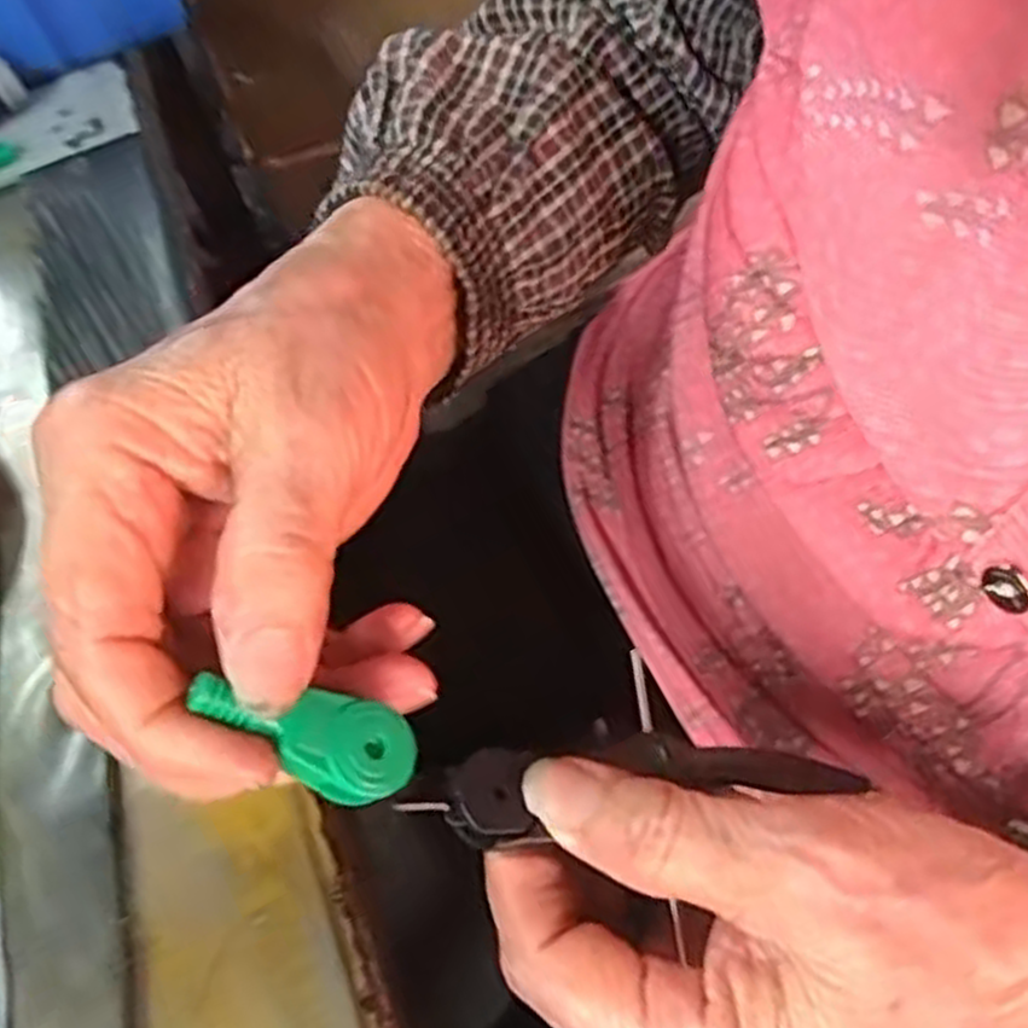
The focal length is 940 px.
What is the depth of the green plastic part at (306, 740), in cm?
18.4
